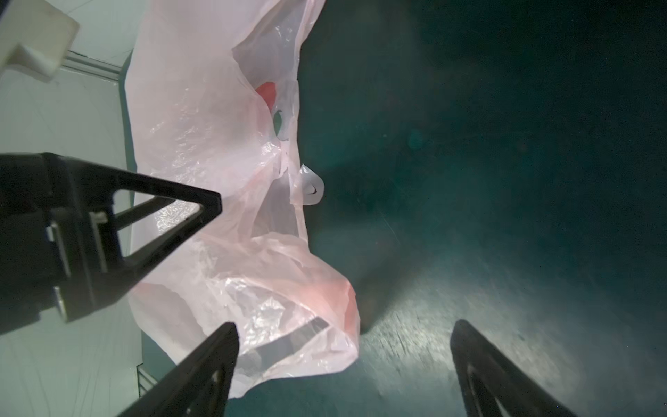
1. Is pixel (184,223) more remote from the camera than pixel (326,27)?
no
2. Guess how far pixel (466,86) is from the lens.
6.1 inches from the camera.
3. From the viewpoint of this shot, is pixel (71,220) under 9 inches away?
yes
